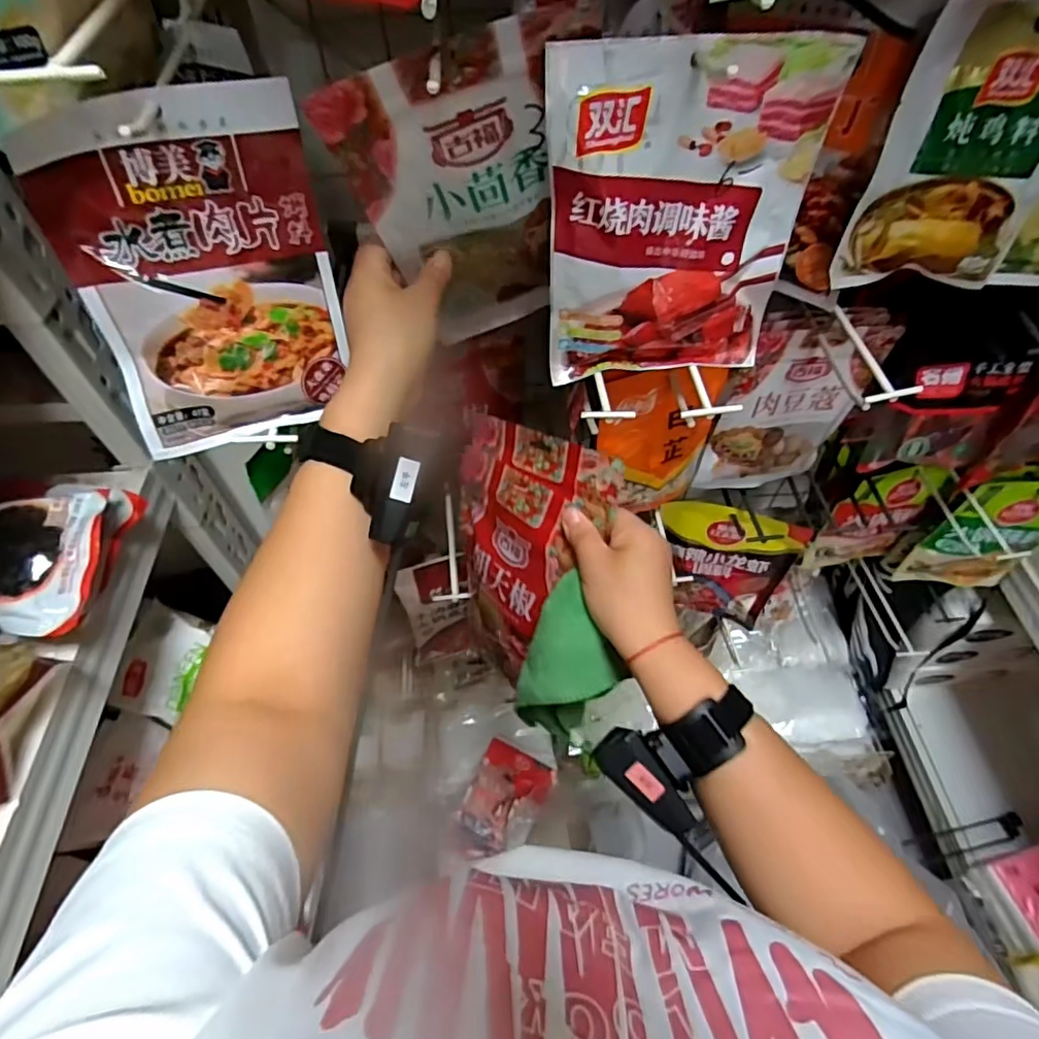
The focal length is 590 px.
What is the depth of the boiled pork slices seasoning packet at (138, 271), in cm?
36.0
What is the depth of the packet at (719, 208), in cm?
37.1
